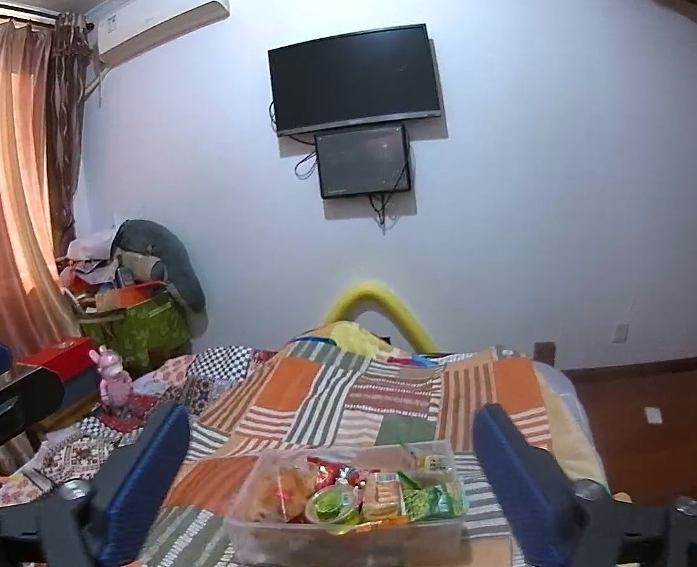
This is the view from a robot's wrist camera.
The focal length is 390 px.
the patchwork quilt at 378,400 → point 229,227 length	136.1 centimetres
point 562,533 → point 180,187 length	211.6 centimetres
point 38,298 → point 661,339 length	320.6 centimetres
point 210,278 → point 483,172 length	142.6 centimetres
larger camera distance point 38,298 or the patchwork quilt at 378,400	point 38,298
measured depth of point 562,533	7.0 centimetres
